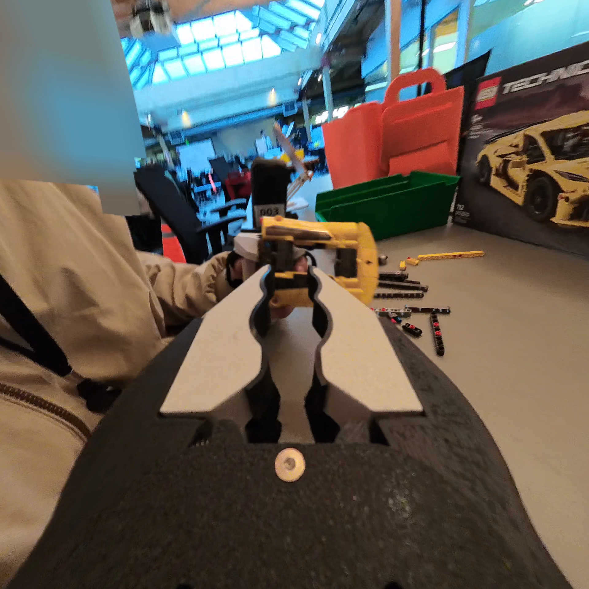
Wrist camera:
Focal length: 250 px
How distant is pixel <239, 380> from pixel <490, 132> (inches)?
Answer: ~24.0 inches
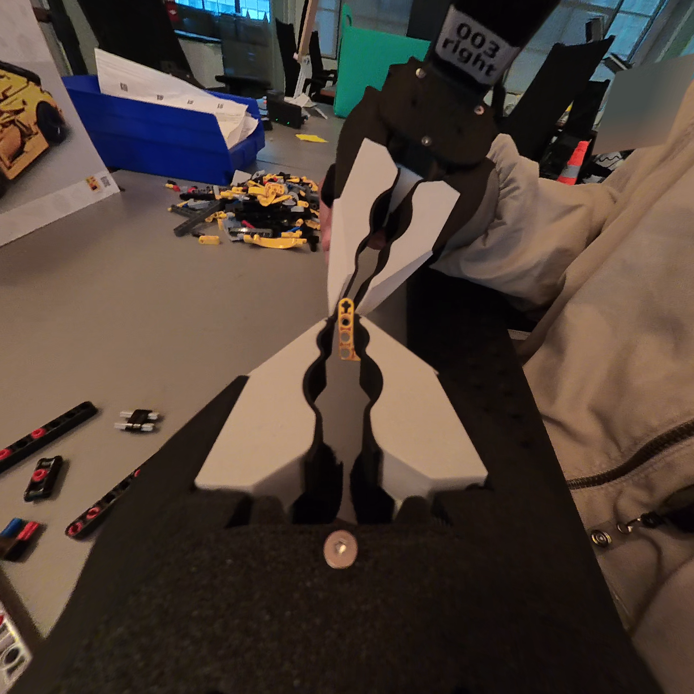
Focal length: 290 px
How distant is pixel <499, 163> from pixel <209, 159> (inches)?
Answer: ~17.4 inches
